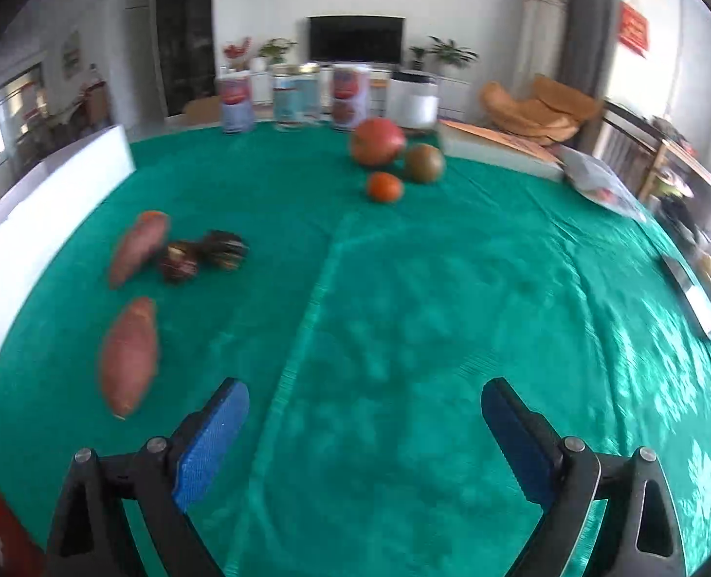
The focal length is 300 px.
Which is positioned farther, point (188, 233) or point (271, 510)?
point (188, 233)

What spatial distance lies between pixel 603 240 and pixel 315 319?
0.37 m

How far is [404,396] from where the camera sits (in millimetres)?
166

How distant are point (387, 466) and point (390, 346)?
7.7cm

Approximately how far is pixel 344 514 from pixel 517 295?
0.668 feet

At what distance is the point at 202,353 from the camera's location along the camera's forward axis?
18.1 cm

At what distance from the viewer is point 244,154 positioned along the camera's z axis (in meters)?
0.41

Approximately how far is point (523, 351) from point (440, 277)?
0.287ft

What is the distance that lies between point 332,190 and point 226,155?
0.22 m

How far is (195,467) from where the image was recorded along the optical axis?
0.208 feet

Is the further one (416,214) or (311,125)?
(311,125)

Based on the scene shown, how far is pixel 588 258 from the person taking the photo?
26.3 cm

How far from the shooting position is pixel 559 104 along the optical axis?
152.1 centimetres

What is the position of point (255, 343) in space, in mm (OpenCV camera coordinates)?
(-66, 36, 188)

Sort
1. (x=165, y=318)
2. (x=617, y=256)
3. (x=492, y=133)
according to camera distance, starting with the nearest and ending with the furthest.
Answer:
(x=165, y=318) < (x=617, y=256) < (x=492, y=133)

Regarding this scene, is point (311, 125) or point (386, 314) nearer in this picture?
point (386, 314)

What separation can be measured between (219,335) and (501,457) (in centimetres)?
19.7

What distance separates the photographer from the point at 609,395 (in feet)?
0.51

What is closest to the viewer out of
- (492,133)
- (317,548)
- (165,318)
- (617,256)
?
(317,548)

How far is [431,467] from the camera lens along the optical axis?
0.14 metres

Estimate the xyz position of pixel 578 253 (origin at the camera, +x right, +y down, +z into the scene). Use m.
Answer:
(0.249, -0.042, 0.267)

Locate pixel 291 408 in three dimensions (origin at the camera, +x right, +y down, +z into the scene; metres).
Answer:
(-0.037, 0.068, 0.160)

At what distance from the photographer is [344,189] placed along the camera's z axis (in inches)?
12.73
